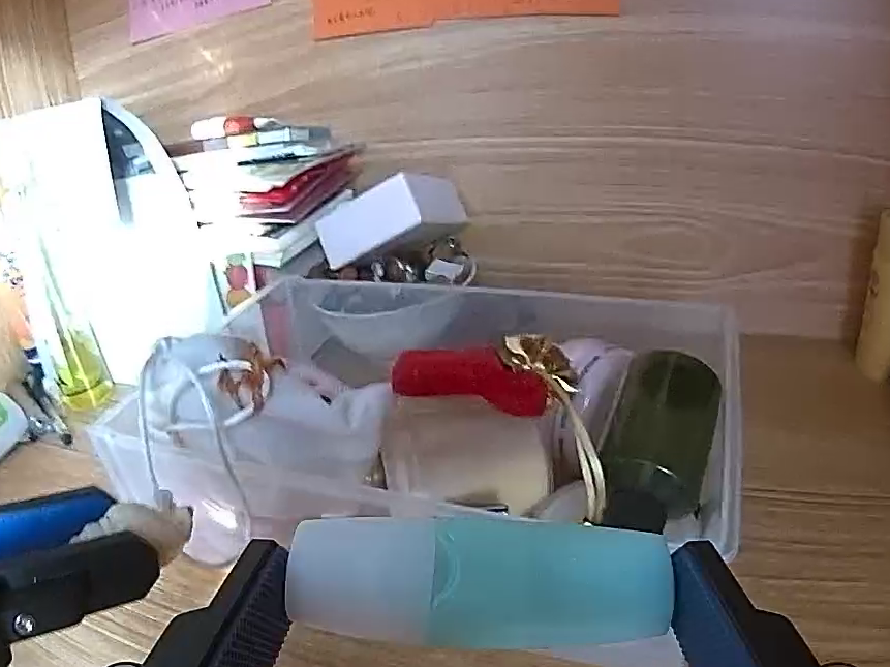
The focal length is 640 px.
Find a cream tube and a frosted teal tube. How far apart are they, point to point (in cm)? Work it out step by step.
Cream tube: pixel (884, 295), depth: about 32.3 cm
Frosted teal tube: pixel (481, 584), depth: about 10.8 cm
Offset in the image plane: about 25.8 cm
Depth offset = 32.3 - 10.8 = 21.5 cm
Straight-line distance = sqrt(offset in the image plane^2 + depth offset^2) = sqrt(25.8^2 + 21.5^2) = 33.6 cm
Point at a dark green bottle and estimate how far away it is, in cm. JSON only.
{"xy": [668, 418], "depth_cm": 22.3}
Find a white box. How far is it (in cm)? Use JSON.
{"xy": [391, 209], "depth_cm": 37.0}
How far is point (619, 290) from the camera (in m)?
0.429
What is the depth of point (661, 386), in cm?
23.2
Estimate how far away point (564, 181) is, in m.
0.401
